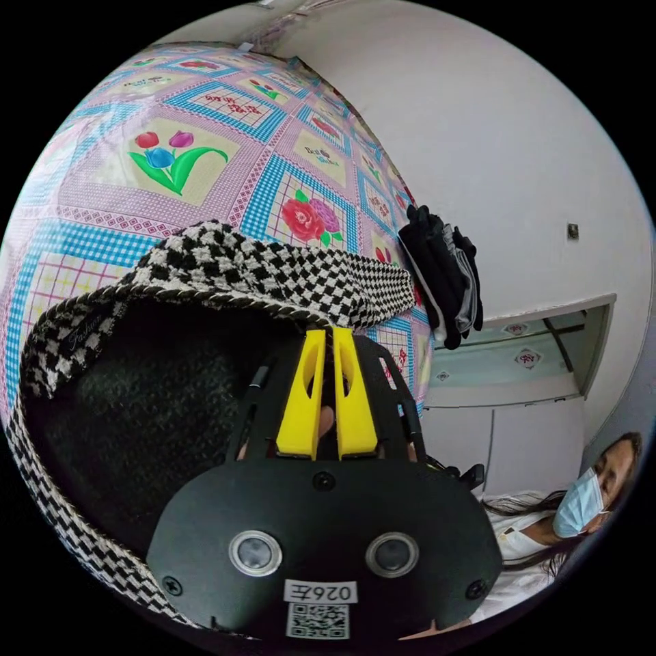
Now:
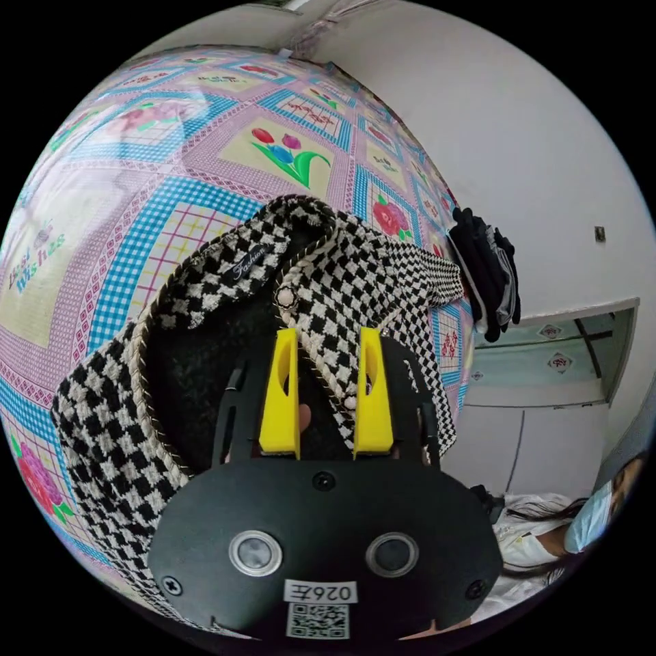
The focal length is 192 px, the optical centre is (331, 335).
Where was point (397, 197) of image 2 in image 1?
[328, 192]
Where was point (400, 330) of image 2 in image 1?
hidden
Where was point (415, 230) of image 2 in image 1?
[350, 232]
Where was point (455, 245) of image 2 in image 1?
[406, 247]
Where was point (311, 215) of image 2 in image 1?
moved
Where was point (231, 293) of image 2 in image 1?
[60, 360]
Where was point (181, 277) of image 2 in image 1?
moved
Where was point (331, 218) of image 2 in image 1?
moved
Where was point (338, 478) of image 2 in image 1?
on the gripper
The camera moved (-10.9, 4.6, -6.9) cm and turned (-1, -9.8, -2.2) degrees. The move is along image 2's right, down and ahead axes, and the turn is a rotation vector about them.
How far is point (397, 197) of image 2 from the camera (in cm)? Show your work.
Match in image 1: (328, 192)
Lens distortion: too large to triangulate
Depth ≈ 42.1 cm
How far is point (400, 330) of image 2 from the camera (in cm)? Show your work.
Match in image 1: hidden, so can't triangulate
Depth ≈ 28.6 cm
